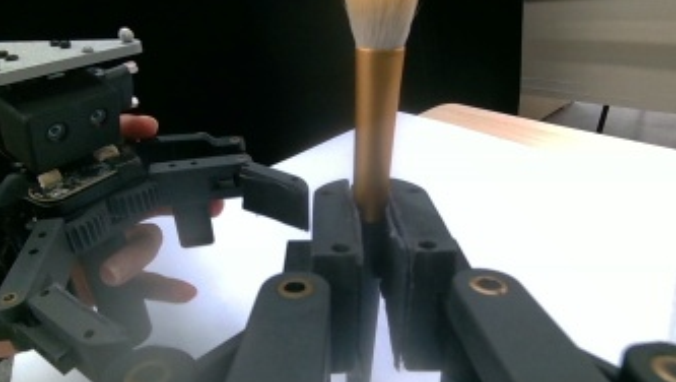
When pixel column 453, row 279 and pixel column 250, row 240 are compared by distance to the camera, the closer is pixel column 453, row 279.
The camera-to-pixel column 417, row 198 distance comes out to 97 mm.
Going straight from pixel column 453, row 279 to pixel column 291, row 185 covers 136 mm.
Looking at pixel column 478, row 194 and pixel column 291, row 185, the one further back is pixel column 478, row 194.
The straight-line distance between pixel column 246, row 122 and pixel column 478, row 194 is 640 mm.
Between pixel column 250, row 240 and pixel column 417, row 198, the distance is 341 mm.
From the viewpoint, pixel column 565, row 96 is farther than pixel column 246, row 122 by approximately 645 mm.
